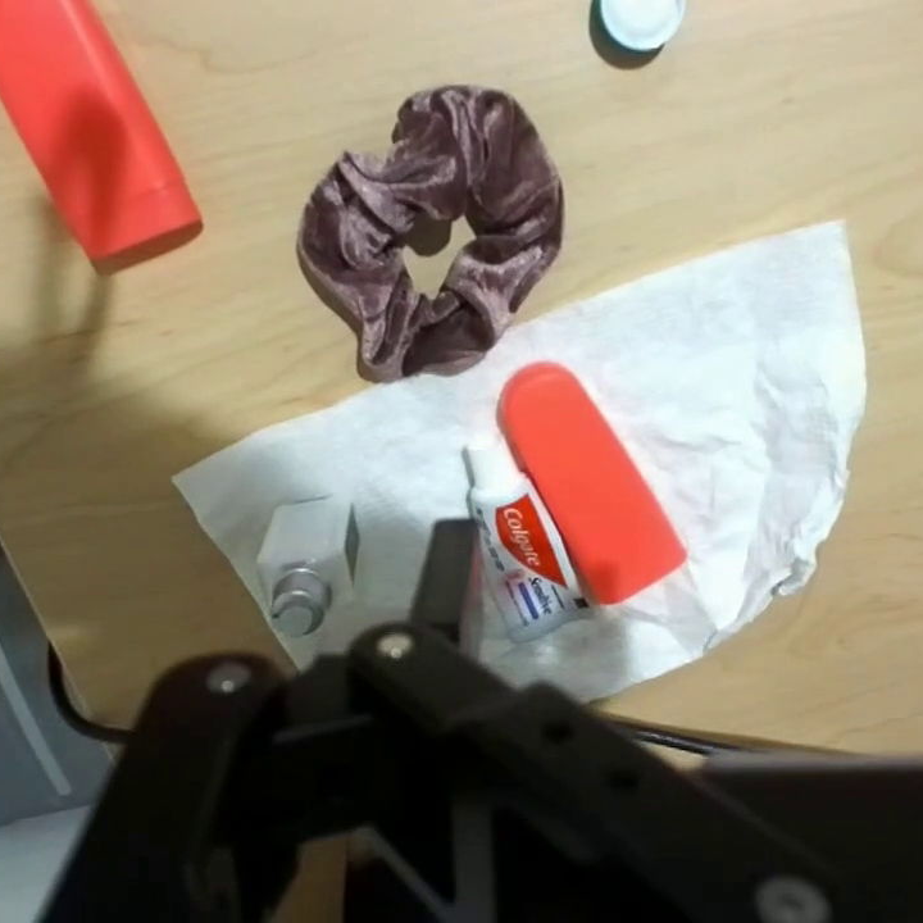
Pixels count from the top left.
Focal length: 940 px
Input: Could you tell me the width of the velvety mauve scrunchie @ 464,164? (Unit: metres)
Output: 0.095 m.
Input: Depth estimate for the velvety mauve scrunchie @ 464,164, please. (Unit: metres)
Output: 0.320 m.
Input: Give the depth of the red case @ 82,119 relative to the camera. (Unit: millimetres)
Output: 304 mm.
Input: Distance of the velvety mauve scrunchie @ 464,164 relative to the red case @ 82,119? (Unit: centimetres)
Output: 12.3 cm.
